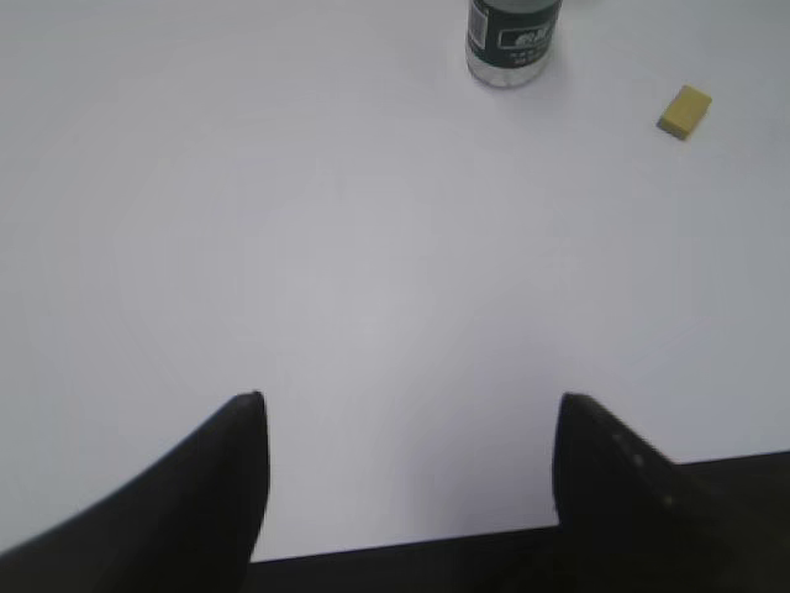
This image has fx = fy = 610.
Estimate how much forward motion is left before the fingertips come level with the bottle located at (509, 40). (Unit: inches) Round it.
In the pointing direction, the distance still to close between the jaws and the bottle located at (509, 40) is 13 in.
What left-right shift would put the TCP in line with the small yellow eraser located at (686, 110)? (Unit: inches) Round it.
Centering the tool tip on the small yellow eraser located at (686, 110) calls for a sideways translation of 8 in right.
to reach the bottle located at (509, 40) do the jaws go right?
yes
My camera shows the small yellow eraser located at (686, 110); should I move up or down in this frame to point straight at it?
For pointing at the small yellow eraser located at (686, 110), the required shift in the wrist image is up.
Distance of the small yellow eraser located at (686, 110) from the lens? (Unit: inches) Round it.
Relative to the camera, the small yellow eraser located at (686, 110) sits at a depth of 16 in.
